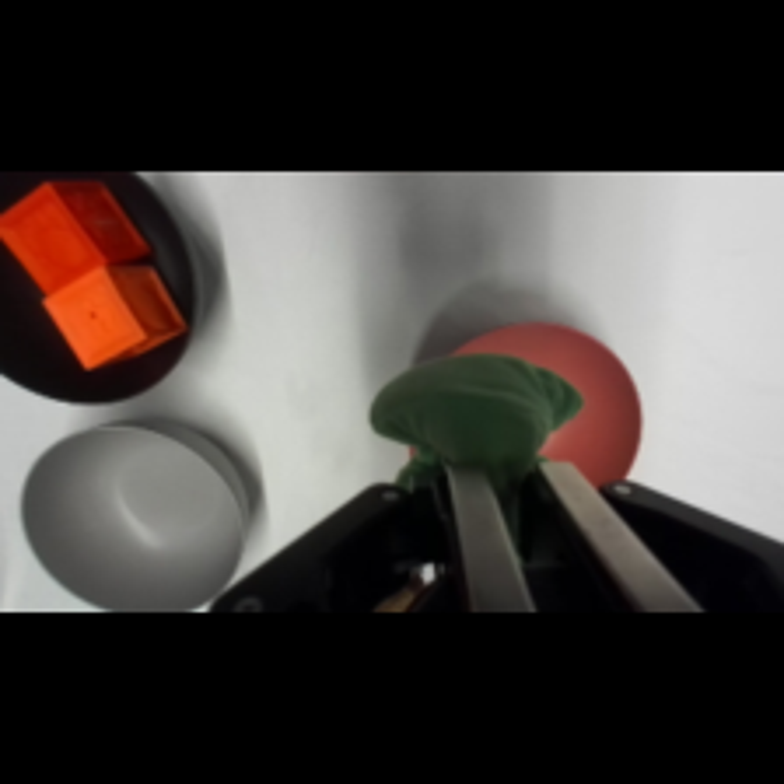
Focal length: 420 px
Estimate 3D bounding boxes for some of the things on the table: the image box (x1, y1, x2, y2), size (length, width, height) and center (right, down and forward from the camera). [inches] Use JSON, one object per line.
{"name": "gray bowl", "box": [21, 424, 248, 612], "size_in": [6.9, 6.5, 2.1], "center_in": [-8.2, 4.1, 14.3]}

